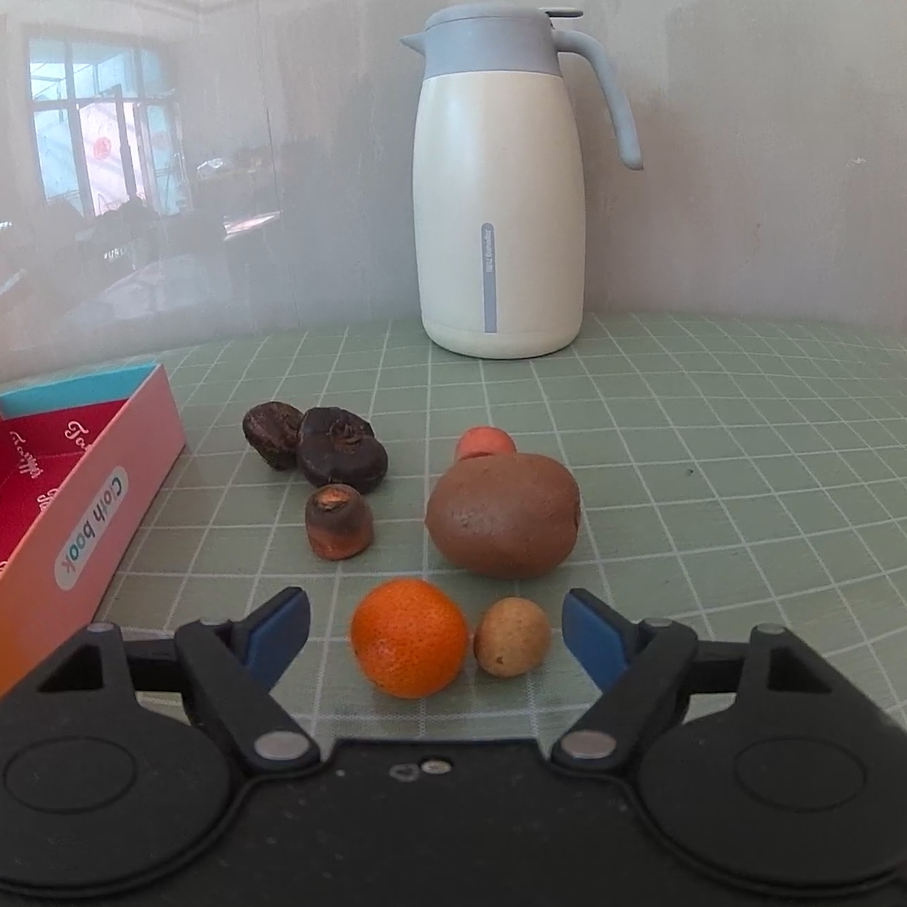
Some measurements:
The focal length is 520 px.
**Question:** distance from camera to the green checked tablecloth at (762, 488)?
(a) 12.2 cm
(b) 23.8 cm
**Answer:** (b) 23.8 cm

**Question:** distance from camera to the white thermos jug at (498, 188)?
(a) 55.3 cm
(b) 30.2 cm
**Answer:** (b) 30.2 cm

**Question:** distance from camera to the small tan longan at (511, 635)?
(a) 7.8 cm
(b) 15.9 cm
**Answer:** (b) 15.9 cm

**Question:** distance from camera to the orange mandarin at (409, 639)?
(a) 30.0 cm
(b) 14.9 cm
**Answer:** (b) 14.9 cm

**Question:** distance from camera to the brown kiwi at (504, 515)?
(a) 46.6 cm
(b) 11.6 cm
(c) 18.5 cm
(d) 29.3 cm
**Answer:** (c) 18.5 cm

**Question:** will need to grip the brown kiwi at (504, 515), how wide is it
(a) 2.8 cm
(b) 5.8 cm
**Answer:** (b) 5.8 cm

